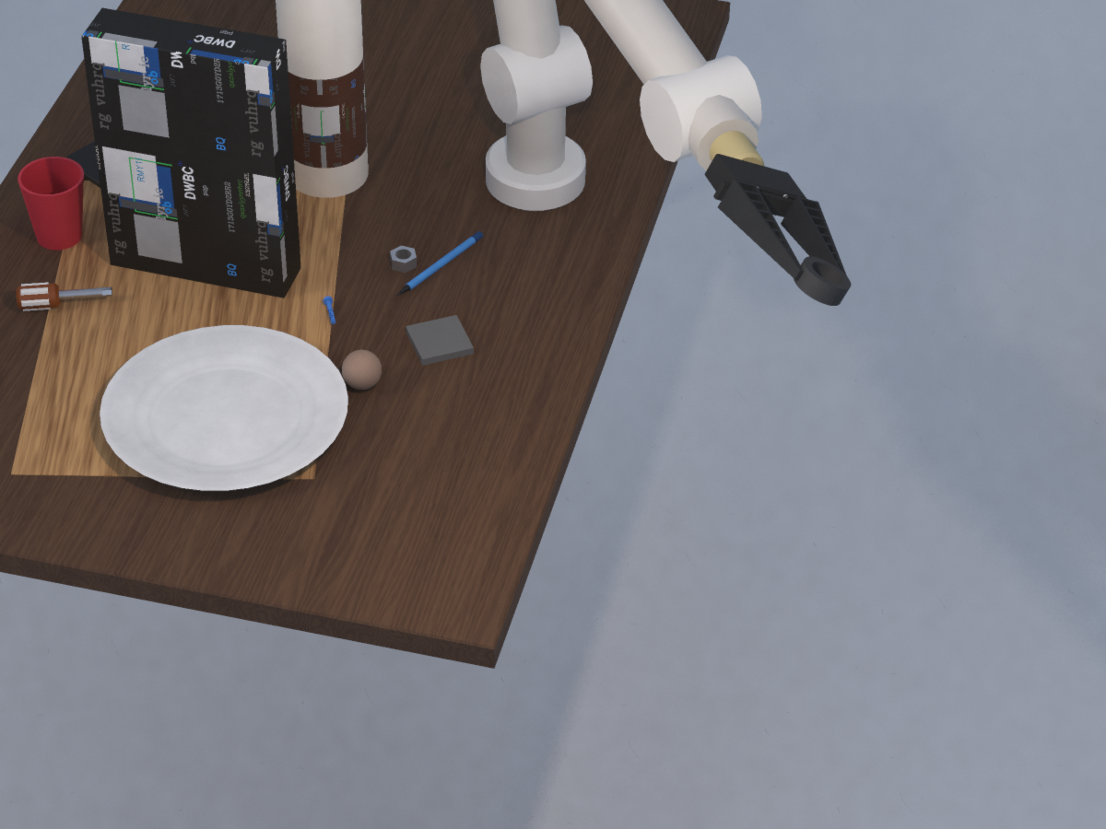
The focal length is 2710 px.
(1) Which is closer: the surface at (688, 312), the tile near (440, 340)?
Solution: tile near (440, 340)
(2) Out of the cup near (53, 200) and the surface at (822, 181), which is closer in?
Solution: cup near (53, 200)
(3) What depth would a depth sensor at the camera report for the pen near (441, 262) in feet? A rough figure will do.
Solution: 9
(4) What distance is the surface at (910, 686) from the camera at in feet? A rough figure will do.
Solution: 11
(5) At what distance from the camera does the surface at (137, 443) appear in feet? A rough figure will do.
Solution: 9
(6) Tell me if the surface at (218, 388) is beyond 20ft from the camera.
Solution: no
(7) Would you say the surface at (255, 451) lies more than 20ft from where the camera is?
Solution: no
